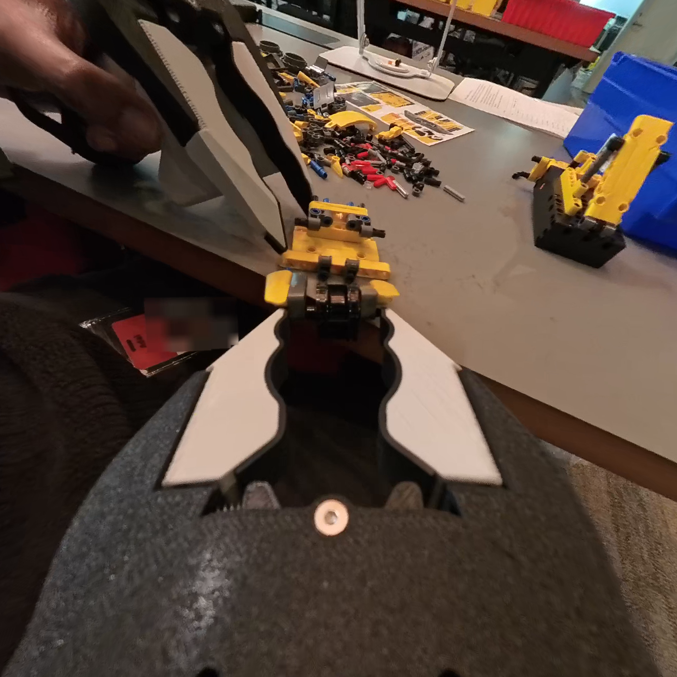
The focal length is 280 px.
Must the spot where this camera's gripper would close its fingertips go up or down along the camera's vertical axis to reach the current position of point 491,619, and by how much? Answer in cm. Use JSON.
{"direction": "down", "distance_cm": 5.5}

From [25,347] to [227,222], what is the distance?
12.4 cm

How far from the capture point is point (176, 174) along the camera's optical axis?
0.506 ft

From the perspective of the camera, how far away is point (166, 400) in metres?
0.177

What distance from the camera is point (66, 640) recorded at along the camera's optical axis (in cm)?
4.1

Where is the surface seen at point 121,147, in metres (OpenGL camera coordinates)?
(-0.132, 0.116, -0.172)

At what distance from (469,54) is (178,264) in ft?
6.319

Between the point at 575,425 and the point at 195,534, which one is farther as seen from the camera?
the point at 575,425

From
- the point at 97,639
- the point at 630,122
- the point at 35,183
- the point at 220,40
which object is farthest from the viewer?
the point at 630,122

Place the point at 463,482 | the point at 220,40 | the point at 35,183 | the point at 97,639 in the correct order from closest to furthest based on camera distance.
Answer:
the point at 97,639 → the point at 463,482 → the point at 220,40 → the point at 35,183

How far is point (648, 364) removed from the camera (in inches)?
7.22

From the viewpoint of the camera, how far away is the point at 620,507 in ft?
2.930

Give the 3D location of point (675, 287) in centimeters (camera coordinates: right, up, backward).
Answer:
(29.3, 4.4, -24.7)

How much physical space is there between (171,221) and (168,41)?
86mm

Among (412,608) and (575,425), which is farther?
(575,425)

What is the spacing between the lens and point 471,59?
138.9 cm

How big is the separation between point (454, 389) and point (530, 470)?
0.027 meters

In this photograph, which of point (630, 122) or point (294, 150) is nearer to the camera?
point (294, 150)

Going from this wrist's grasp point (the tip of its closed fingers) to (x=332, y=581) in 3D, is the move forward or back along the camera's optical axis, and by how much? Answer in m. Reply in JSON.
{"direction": "back", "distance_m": 0.108}

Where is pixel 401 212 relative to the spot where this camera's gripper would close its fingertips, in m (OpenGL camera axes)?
(0.053, 0.092, -0.086)

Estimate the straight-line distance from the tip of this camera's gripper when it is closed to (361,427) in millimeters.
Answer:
91

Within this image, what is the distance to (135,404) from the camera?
0.151m

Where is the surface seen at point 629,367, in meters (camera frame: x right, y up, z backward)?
(0.183, -0.018, -0.178)

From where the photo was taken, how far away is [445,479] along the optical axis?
63 mm

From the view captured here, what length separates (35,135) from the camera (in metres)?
0.207

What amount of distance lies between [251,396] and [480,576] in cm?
6.5
